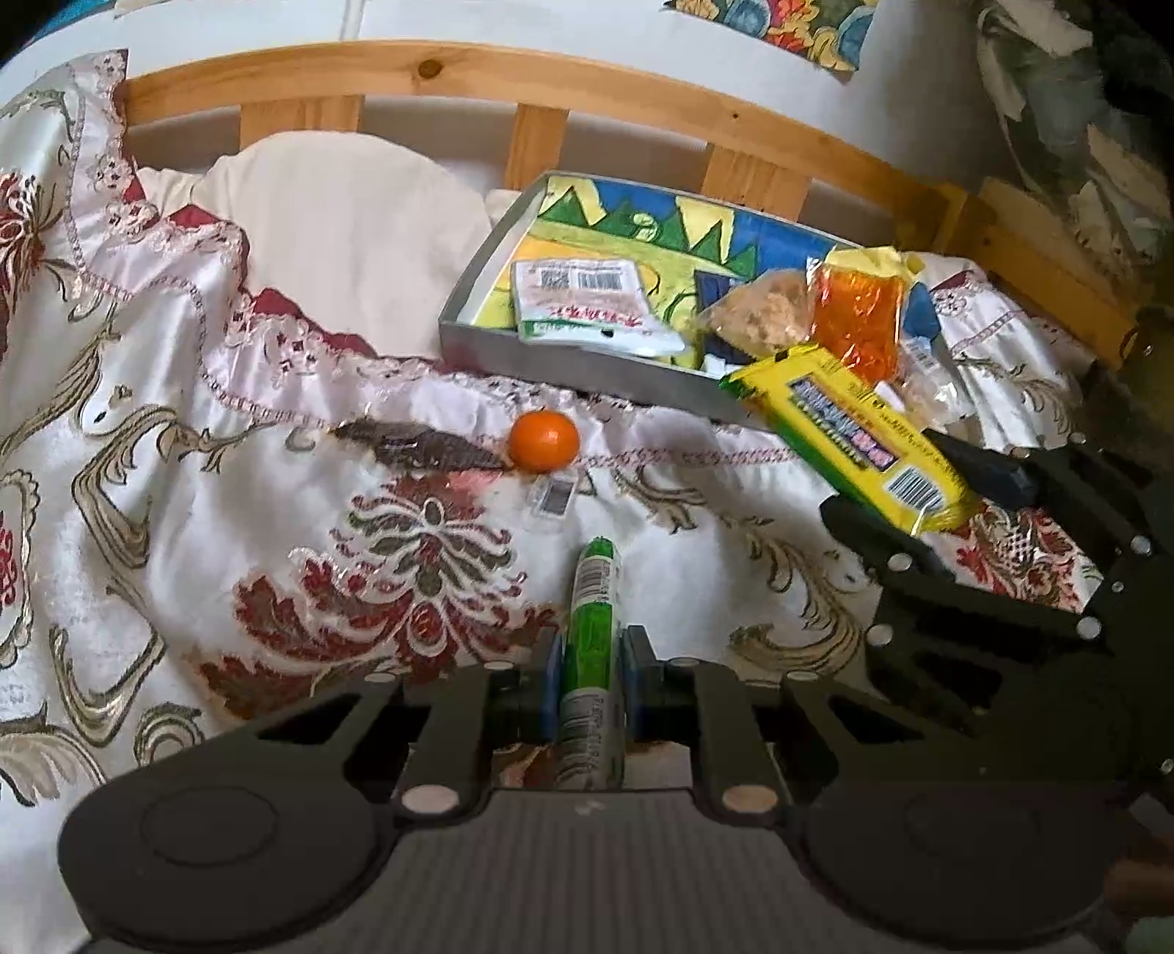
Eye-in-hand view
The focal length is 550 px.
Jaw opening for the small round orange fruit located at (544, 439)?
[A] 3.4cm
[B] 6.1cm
[A]
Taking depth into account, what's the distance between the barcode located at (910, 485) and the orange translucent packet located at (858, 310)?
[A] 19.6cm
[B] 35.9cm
[A]
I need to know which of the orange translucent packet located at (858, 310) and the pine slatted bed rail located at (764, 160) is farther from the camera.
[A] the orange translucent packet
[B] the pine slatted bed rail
[B]
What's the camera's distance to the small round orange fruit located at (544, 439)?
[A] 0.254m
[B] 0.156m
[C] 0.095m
[A]
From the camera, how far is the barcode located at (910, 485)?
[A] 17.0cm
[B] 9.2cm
[A]
